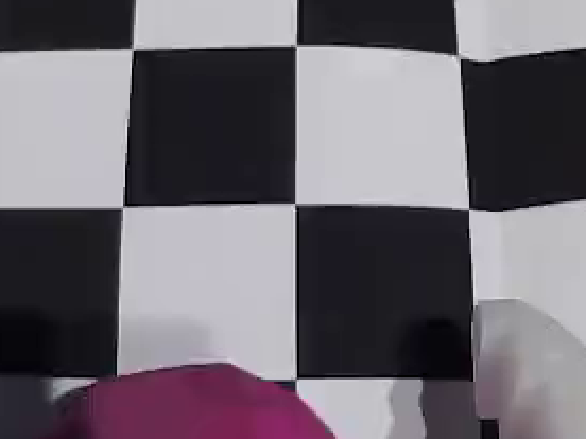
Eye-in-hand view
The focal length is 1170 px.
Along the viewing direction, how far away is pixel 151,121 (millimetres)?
137 mm

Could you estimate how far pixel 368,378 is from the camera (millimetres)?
125 mm

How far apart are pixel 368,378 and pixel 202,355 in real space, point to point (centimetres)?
1.8 cm

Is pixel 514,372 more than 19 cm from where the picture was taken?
No

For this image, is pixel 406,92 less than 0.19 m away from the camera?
Yes

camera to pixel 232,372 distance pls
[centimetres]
10.2 cm

